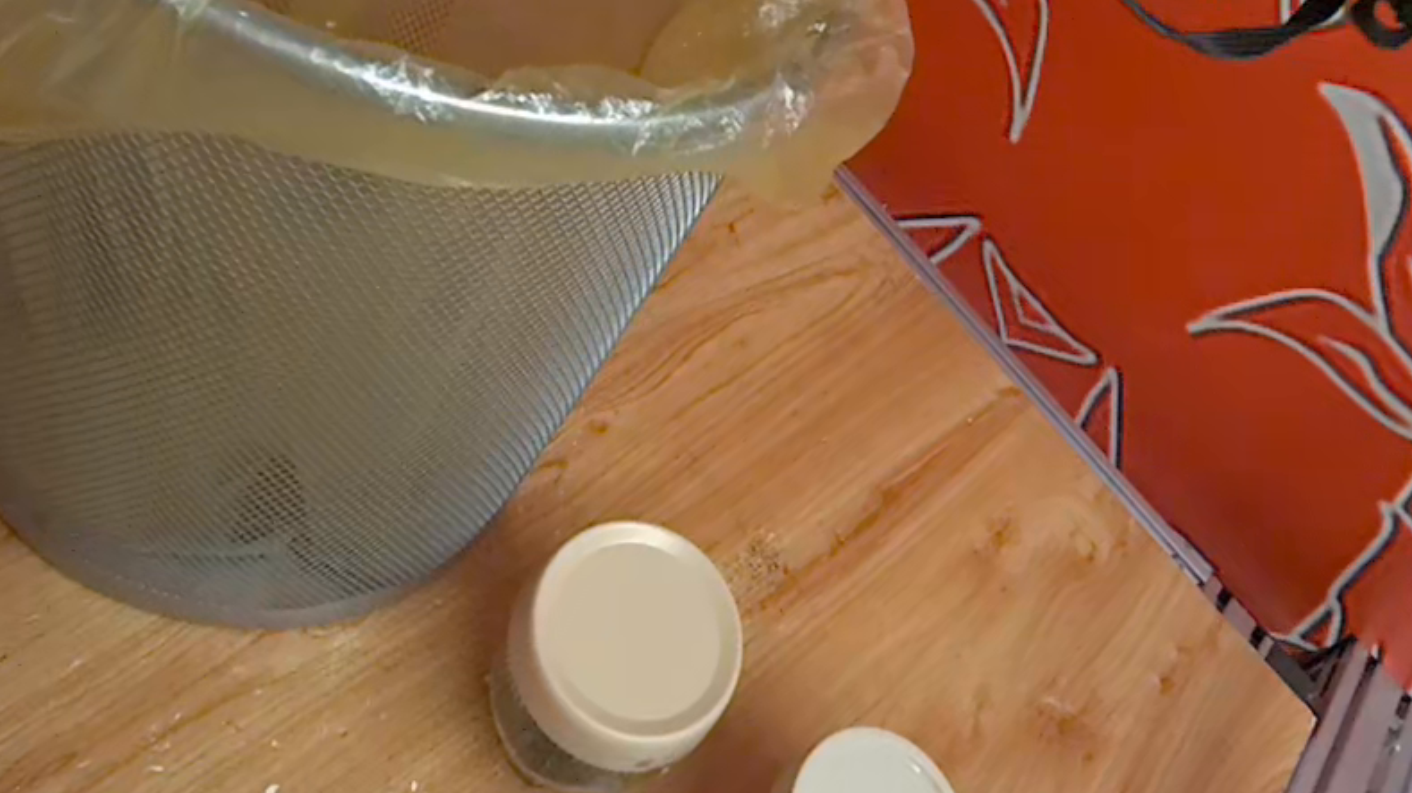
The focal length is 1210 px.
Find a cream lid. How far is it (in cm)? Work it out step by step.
Pixel: (623, 625)
Opposite edges: (557, 744), (699, 548)
Size in the image = √((699 - 557)² + (744 - 548)²) = 242 px
True size ≈ 8.5 cm
Distance from the camera = focal length · true size / size in the image = 1210 · 8.5 / 242 = 42.5 cm
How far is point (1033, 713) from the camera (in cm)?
61.4
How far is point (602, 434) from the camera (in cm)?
57.7
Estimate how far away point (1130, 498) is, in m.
0.810
